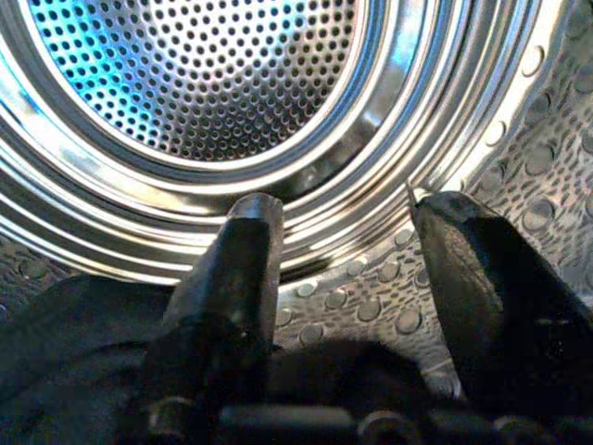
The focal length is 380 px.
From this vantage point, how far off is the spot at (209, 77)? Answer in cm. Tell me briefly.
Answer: It's 38.7 centimeters away.
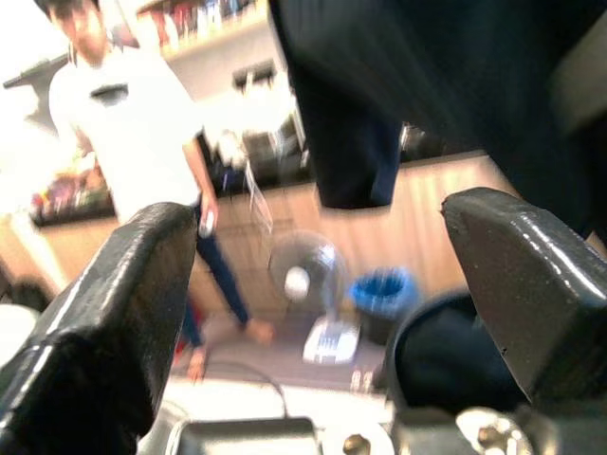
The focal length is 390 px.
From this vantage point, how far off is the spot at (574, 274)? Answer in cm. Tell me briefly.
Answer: It's 6.1 centimeters away.
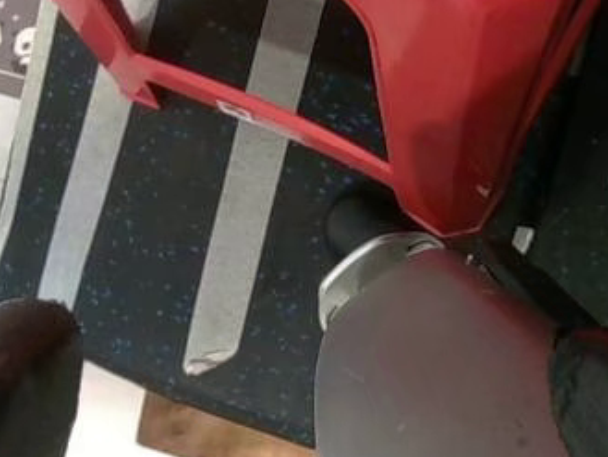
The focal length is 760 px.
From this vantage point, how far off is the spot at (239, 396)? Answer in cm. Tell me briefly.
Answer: It's 63.3 centimeters away.
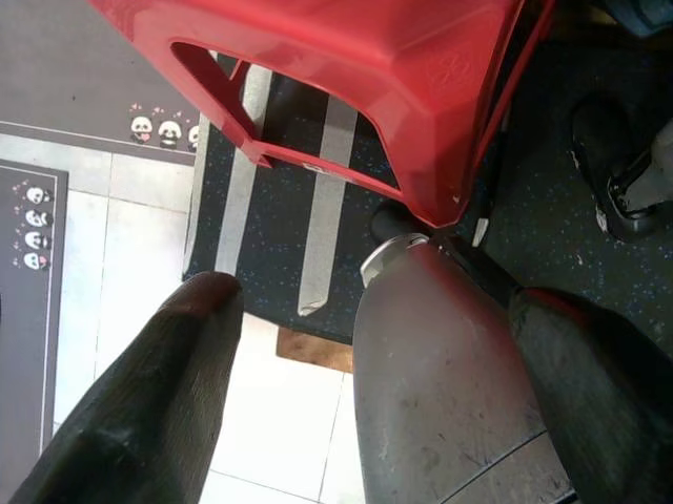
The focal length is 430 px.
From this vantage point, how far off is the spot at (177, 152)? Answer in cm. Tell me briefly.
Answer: It's 69.4 centimeters away.
